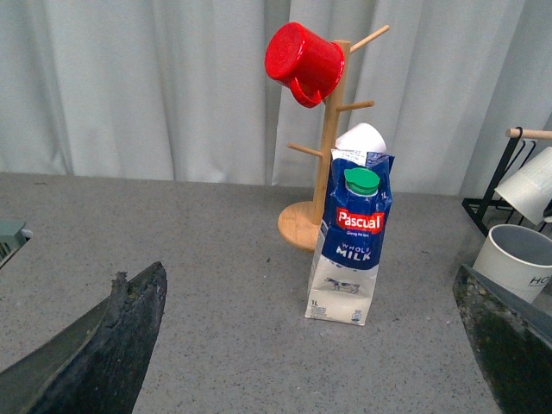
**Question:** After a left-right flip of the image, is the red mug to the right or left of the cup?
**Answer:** right

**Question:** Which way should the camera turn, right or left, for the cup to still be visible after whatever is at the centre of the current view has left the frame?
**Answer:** right

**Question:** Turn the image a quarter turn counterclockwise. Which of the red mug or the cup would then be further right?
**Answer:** the cup

